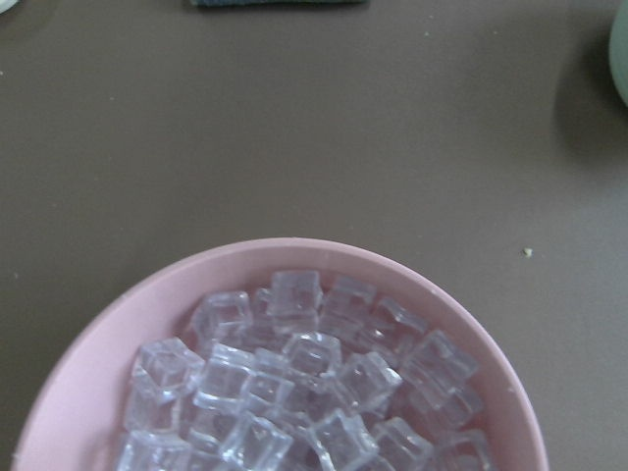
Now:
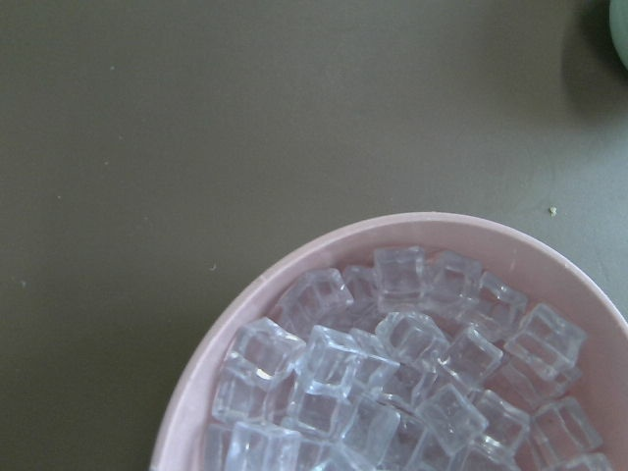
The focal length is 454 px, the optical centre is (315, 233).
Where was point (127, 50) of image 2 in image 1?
[114, 82]
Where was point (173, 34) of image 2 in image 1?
[155, 68]
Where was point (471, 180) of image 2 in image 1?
[432, 210]
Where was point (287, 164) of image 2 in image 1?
[245, 187]
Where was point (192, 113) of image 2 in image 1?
[164, 137]
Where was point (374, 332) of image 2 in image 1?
[280, 351]
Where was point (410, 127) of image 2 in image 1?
[371, 155]
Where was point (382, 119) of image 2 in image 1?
[343, 147]
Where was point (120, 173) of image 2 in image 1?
[96, 188]
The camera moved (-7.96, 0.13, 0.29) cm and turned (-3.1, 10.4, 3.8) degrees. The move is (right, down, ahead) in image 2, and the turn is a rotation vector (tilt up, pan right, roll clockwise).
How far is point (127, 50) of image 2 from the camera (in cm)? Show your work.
Match in image 1: (114, 82)
Lens distortion: small
With the camera's turn undone = (114, 82) rotated by (3.1, -10.4, -3.8) degrees = (-12, 54)
Shift in x = -12 - 127 = -139 px
Pixels from centre = -12 - 315 = -327 px
Depth = (focal length · move right - pixels from centre · move ahead) / shift = (454 · (-7.96) - (-327) · 0.29) / (-139) = (-3613.84 - (-94.83)) / (-139) = -3519.01 / (-139) = 25.3 cm
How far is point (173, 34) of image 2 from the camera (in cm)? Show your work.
Match in image 1: (155, 68)
Lens distortion: small
With the camera's turn undone = (155, 68) rotated by (3.1, -10.4, -3.8) degrees = (37, 38)
Shift in x = 37 - 173 = -136 px
Pixels from centre = 37 - 315 = -278 px
Depth = (focal length · move right - pixels from centre · move ahead) / shift = (454 · (-7.96) - (-278) · 0.29) / (-136) = (-3613.84 - (-80.62)) / (-136) = -3533.22 / (-136) = 26.0 cm
